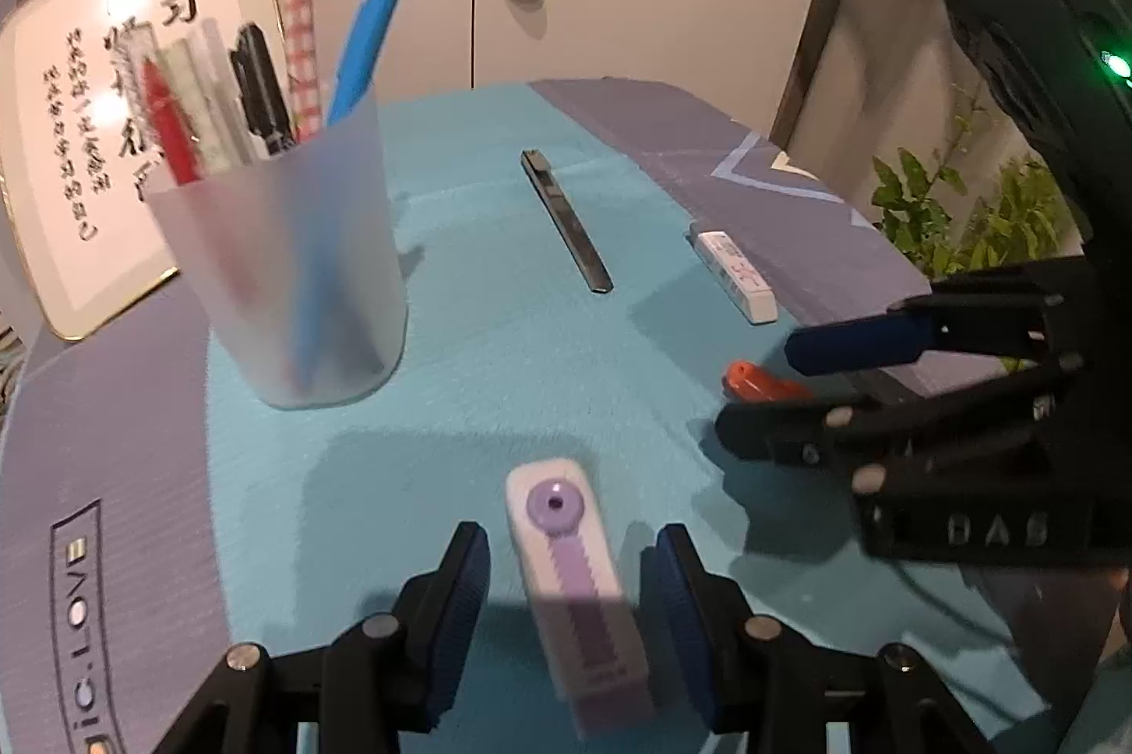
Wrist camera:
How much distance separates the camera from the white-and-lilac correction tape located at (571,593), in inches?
4.5
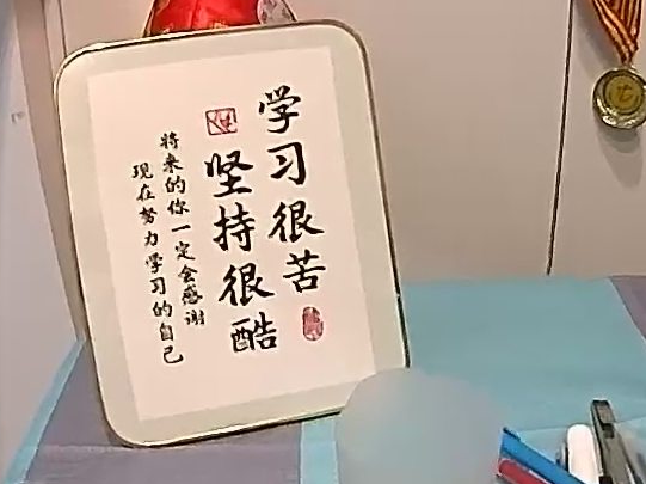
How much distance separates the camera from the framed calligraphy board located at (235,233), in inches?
16.9
